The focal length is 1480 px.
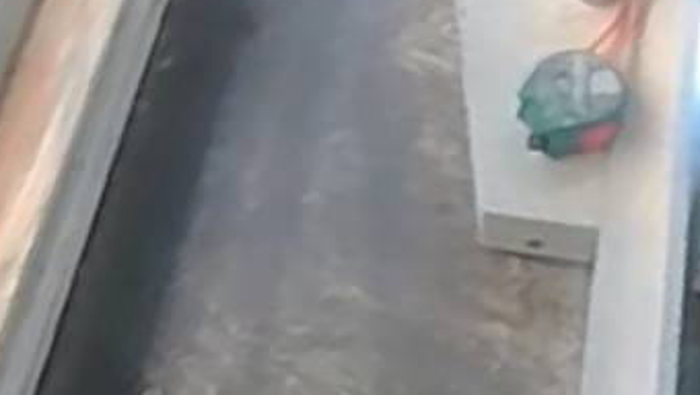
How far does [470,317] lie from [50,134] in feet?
0.91

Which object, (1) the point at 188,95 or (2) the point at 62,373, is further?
(1) the point at 188,95

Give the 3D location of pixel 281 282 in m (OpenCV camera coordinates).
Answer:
(-0.043, 0.052, 0.910)

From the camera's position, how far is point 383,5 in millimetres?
1034

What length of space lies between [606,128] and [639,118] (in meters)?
0.02

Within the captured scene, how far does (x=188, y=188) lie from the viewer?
3.078 feet

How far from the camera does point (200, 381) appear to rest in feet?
2.83

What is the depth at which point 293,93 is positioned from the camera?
3.256 ft

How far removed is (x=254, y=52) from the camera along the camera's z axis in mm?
1006

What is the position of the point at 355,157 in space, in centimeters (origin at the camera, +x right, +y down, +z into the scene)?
(0.3, -2.6, 97.1)

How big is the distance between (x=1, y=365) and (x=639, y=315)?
351 mm

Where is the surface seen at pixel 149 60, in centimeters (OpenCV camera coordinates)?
(-13.4, -9.1, 97.6)

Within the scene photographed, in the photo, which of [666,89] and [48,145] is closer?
[48,145]

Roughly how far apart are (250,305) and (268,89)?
16.9 cm

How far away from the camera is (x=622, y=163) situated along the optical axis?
0.92 metres

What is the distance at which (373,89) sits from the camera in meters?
1.00

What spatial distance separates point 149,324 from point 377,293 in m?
0.14

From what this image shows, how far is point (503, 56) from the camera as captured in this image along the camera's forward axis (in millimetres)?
991

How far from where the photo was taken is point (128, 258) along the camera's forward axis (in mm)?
900

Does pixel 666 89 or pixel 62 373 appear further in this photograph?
pixel 666 89

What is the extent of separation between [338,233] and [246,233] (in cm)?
5.9
